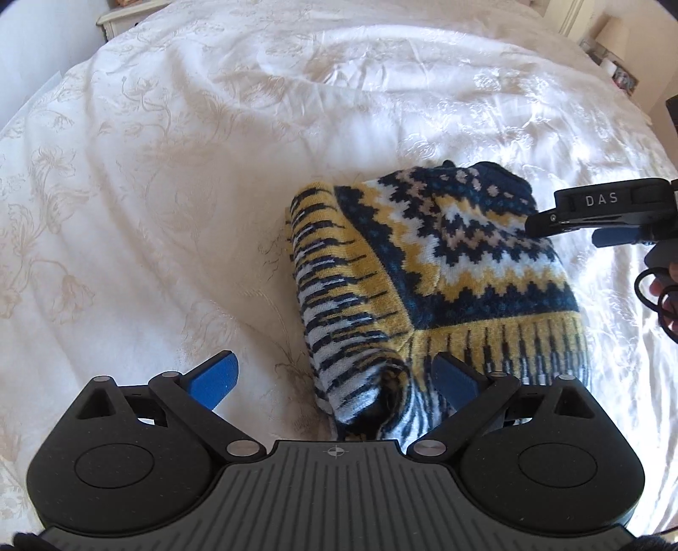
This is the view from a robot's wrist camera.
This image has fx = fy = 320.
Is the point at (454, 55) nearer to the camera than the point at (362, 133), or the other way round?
point at (362, 133)
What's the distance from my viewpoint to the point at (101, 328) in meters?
0.174
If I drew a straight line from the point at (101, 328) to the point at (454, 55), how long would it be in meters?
0.618
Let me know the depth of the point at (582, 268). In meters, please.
0.267
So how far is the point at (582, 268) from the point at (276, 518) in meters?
0.360
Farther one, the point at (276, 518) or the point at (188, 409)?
point at (188, 409)
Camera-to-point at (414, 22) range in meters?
0.503
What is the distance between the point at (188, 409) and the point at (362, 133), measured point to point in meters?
0.268
